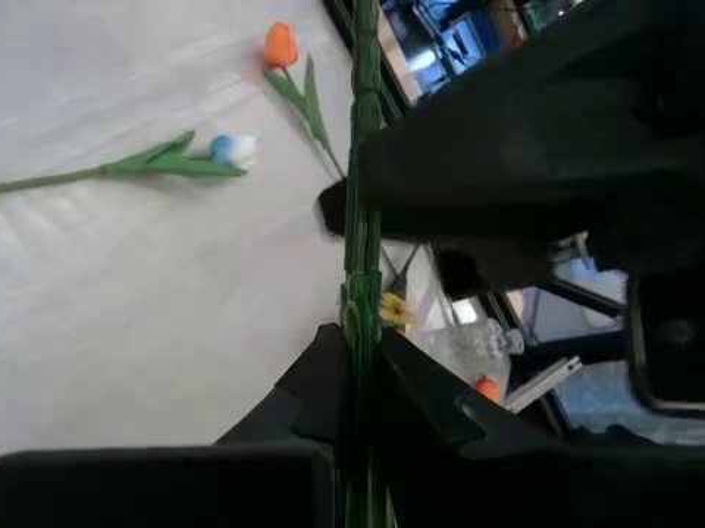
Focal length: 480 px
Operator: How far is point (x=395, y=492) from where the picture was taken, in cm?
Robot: 8.2 cm
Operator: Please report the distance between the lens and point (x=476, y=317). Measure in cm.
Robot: 76.9 cm
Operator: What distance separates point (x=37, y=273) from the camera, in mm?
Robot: 273 mm
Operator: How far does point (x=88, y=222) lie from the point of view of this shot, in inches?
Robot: 12.1 in
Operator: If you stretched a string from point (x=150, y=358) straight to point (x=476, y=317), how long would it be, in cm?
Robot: 56.2 cm
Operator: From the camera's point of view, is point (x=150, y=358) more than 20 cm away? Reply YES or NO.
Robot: YES
